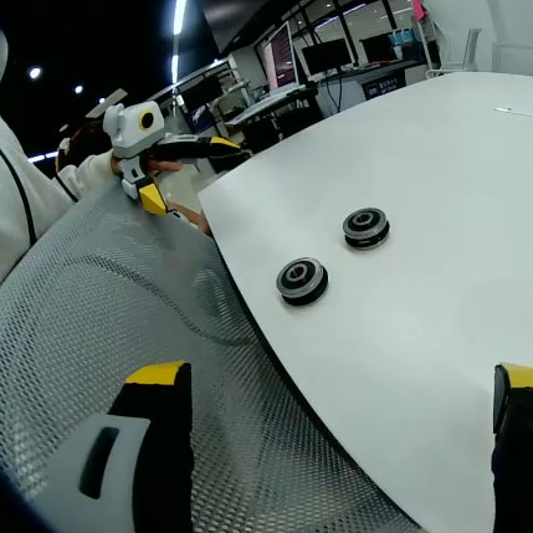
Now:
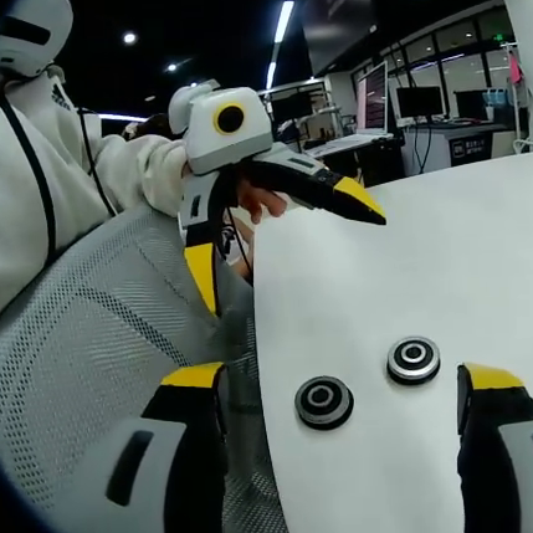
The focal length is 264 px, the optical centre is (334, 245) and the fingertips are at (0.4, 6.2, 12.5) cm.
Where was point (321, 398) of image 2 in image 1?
[297, 273]
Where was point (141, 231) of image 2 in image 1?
[105, 205]
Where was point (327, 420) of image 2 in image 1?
[307, 290]
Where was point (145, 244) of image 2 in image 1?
[112, 214]
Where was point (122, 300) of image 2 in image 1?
[108, 257]
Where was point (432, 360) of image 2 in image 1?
[380, 221]
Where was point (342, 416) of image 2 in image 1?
[320, 283]
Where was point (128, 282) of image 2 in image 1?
[108, 244]
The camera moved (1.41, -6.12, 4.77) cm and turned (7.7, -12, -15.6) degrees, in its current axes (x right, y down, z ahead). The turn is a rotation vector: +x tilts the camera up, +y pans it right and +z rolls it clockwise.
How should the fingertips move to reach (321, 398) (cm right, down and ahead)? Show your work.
Same point in image 1: (297, 273)
Lens distortion: too large to triangulate
Estimated depth ≈ 17.2 cm
Right of the camera ≈ -1.0 cm
Down from the camera ≈ 11.3 cm
From the fingertips = (right, down, depth) - fingertips = (-1.0, 11.3, 17.2) - (0.4, 6.2, 12.5) = (-1.4, 5.1, 4.7) cm
Is that point where the fingertips would close? no
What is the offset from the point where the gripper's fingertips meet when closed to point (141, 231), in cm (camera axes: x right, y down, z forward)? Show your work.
Same point in image 1: (105, 205)
Lens distortion: too large to triangulate
Estimated depth ≈ 23.5 cm
Right of the camera ≈ -21.4 cm
Down from the camera ≈ -1.5 cm
From the fingertips = (right, down, depth) - fingertips = (-21.4, -1.5, 23.5) - (0.4, 6.2, 12.5) = (-21.8, -7.7, 11.0) cm
Is that point where the fingertips would close? no
